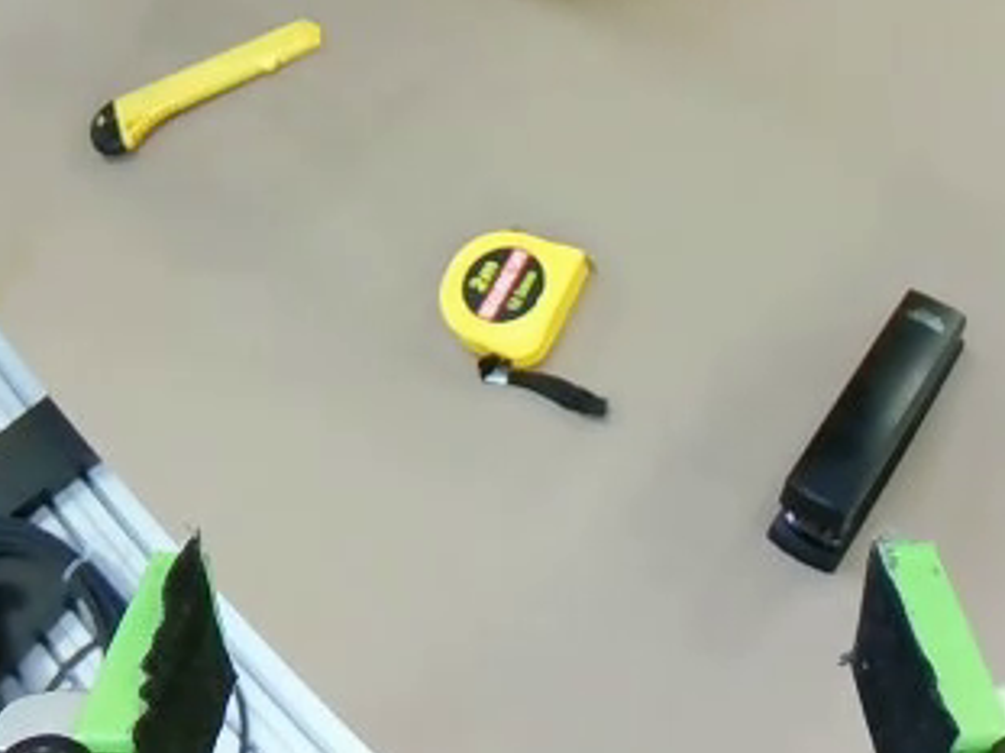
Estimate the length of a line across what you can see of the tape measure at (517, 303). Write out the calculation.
Actual size ≈ 7.4 cm
Edges: (509, 231), (527, 388)
Apparent size = √((527 - 509)² + (388 - 231)²) = 158 px
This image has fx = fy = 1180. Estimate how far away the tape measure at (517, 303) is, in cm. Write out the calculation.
Distance = focal length × actual size / apparent size = 1180 × 7.4 / 158 = 55.3 cm
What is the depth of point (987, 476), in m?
0.46
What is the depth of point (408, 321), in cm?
55.5
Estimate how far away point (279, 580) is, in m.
0.50
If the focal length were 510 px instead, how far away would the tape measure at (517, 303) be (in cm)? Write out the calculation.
Distance = focal length × actual size / apparent size = 510 × 7.4 / 158 = 23.9 cm
